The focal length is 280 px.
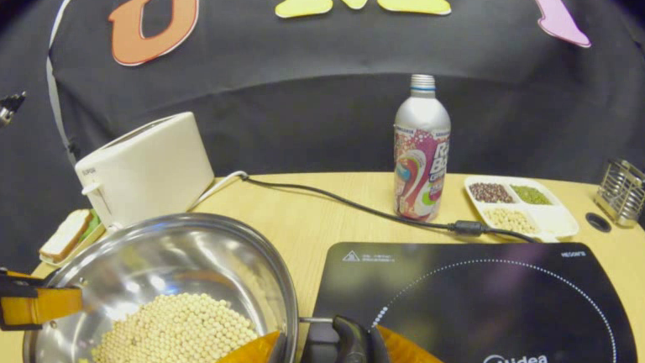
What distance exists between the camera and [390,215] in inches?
13.31

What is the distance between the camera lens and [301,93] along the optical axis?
0.534 meters

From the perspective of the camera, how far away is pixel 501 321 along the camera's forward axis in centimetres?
13.1

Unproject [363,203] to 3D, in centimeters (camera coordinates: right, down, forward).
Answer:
(5.8, 3.5, 38.1)

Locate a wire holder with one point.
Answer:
(622, 191)

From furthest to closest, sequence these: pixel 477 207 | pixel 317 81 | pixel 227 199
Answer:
pixel 317 81 → pixel 227 199 → pixel 477 207

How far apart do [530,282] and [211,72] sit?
2.171ft

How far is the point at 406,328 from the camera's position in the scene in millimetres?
144

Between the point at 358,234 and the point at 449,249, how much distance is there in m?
0.129

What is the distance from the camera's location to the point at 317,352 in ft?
0.452

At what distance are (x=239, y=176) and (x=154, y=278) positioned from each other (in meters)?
0.333

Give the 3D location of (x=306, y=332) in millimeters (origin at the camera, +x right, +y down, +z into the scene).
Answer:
(-12, 116, 158)

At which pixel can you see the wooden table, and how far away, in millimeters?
[320,213], 369 millimeters

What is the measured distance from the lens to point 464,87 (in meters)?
0.466

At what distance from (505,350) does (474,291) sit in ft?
0.196

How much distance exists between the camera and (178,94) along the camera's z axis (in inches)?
21.42

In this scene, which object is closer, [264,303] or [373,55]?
[264,303]

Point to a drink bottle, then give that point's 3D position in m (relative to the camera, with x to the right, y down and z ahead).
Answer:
[422,149], at (0.108, -0.044, 0.283)

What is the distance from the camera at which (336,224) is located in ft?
1.119

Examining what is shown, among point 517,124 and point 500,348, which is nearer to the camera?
point 500,348
